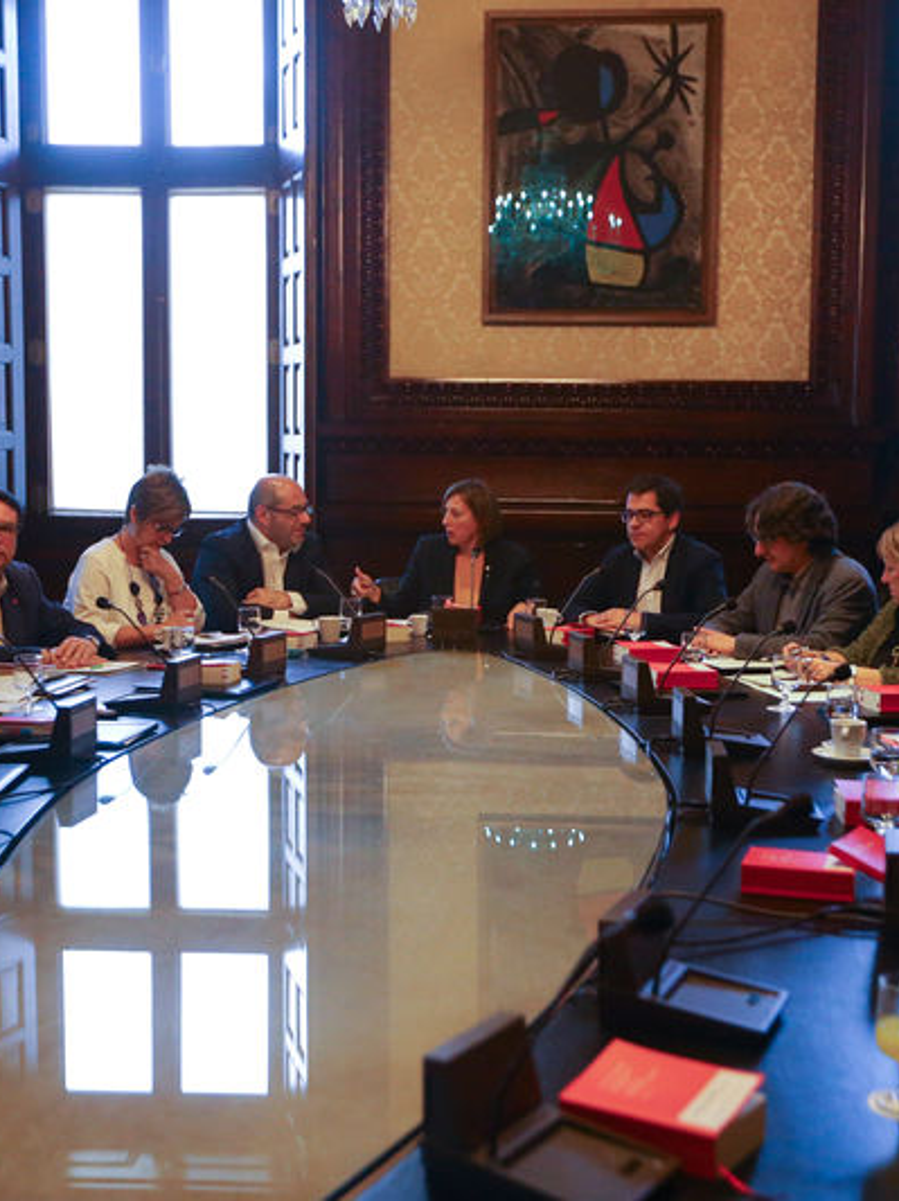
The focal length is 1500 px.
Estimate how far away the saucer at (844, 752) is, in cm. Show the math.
Edges: (811, 748), (870, 758)
Real size: about 12.8 cm
Size in the image = sqrt((870 - 811)^2 + (758 - 748)^2) = 60 px
Depth = focal length * real size / size in the image = 1500 * 12.8 / 60 = 320.0 cm
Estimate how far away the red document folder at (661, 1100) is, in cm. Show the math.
Edges: (562, 1089), (764, 1137)
Real size: about 19.6 cm
Size in the image = sqrt((764 - 562)^2 + (1137 - 1089)^2) = 208 px
Depth = focal length * real size / size in the image = 1500 * 19.6 / 208 = 141.3 cm
